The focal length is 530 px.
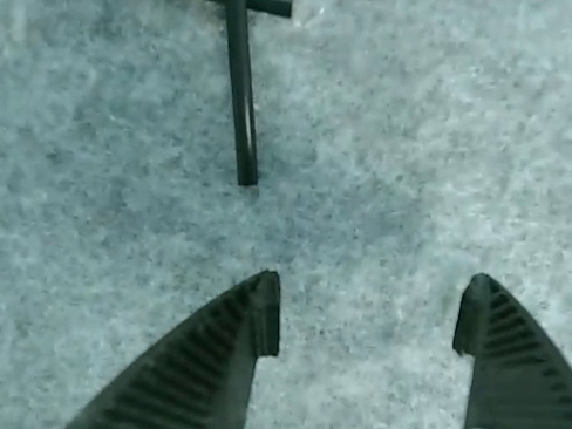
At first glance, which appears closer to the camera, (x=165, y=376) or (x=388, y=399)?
(x=165, y=376)

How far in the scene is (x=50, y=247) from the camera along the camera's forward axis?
0.507ft

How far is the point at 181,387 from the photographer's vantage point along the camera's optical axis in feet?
0.307

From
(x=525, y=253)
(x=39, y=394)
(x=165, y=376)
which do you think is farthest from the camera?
(x=39, y=394)

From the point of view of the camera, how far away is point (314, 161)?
0.463 feet

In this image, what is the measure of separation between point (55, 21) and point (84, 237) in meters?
0.060

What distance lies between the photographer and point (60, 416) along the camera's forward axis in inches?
6.30

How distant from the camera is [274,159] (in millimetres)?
143

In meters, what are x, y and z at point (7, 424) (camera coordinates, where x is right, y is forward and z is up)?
(-0.081, 0.162, -0.061)

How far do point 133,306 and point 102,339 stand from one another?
1.3cm

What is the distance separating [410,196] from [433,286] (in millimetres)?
25

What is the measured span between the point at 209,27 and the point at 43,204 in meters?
0.068

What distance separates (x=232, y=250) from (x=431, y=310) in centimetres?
5.6

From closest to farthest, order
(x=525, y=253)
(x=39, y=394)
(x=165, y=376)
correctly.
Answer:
1. (x=165, y=376)
2. (x=525, y=253)
3. (x=39, y=394)

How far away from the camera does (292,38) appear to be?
138 millimetres

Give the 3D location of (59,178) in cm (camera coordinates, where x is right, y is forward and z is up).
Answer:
(-6.3, 15.2, 1.0)

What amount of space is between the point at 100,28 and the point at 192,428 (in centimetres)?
10.9

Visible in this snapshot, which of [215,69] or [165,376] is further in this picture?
[215,69]

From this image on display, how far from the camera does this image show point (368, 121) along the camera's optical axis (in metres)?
0.138

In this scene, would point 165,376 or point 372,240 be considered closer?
point 165,376

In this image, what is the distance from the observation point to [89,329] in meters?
0.155

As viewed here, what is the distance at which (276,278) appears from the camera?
130 mm

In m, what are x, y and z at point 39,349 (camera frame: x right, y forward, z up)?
(-0.070, 0.158, -0.038)
